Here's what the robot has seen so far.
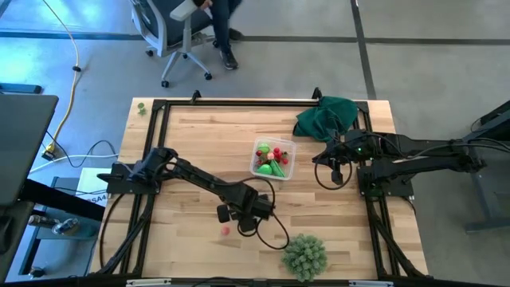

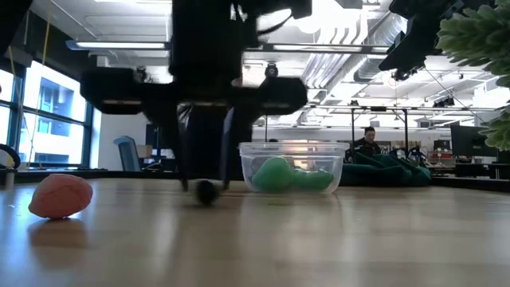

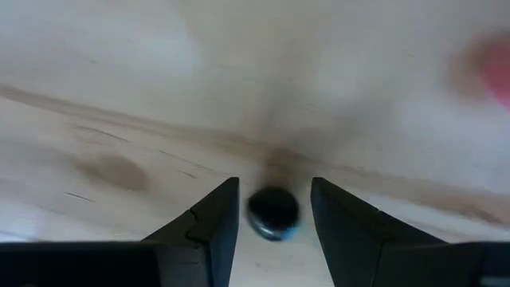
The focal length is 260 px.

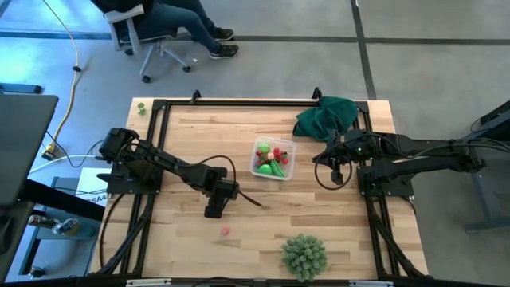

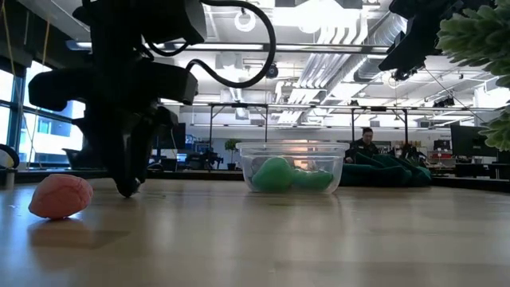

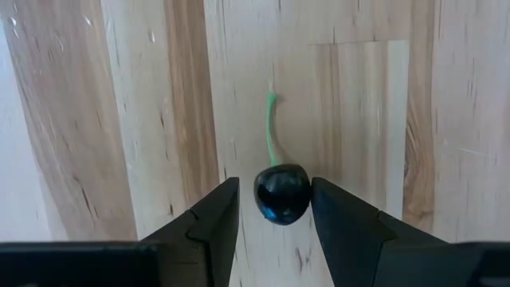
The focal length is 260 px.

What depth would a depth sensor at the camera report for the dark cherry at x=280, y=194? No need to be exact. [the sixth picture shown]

around 0.10 m

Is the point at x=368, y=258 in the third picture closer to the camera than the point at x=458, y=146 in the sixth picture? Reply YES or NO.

YES

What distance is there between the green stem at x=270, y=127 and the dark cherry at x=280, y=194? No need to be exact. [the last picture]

around 0.03 m

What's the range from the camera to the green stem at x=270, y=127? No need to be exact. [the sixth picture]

around 0.12 m

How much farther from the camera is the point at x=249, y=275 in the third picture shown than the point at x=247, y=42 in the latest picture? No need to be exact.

0.03 m

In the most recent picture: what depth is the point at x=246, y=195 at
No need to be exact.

around 0.12 m

